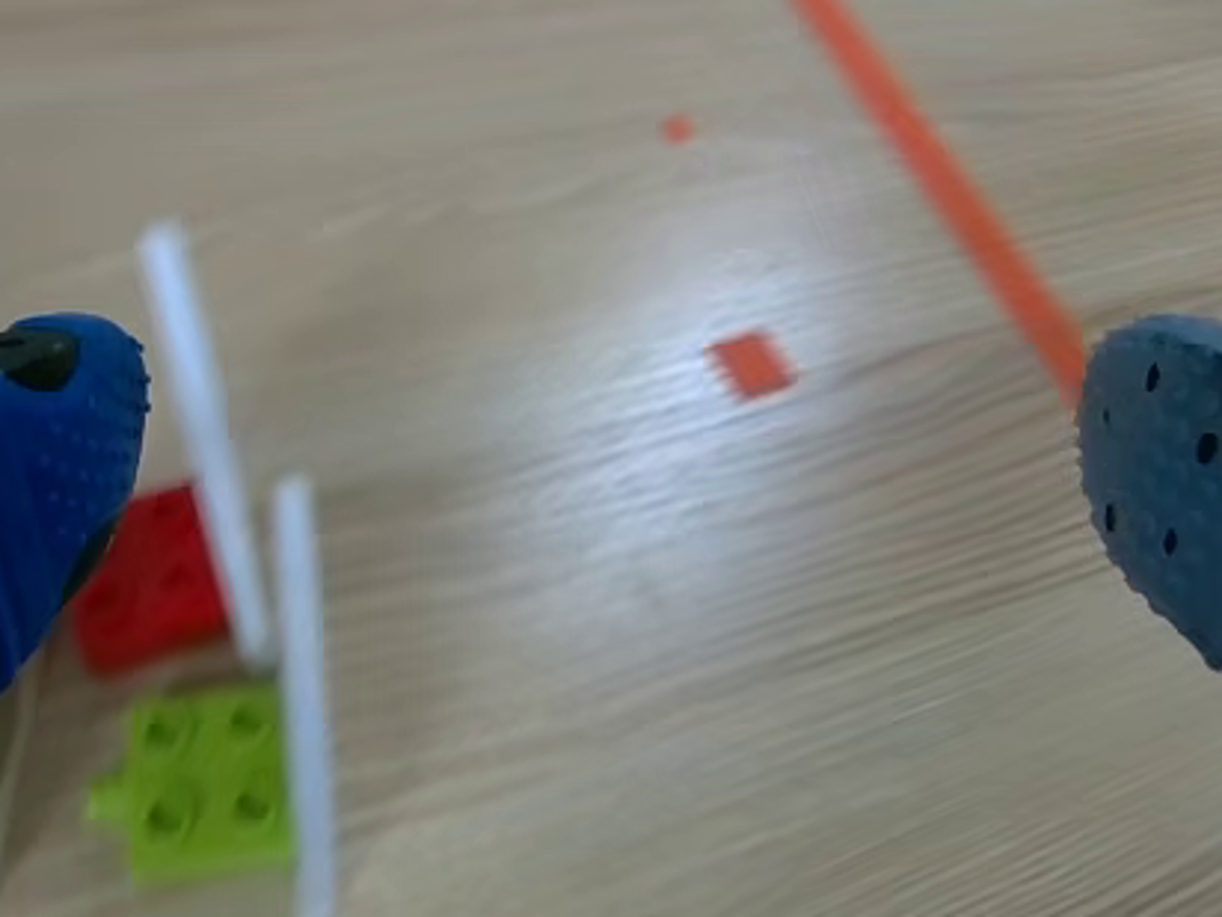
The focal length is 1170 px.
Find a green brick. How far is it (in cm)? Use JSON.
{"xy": [203, 784], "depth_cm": 22.9}
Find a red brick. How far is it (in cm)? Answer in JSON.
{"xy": [149, 583], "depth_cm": 24.7}
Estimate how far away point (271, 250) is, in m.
0.314
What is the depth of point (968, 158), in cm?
38.3
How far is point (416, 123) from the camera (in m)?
0.349
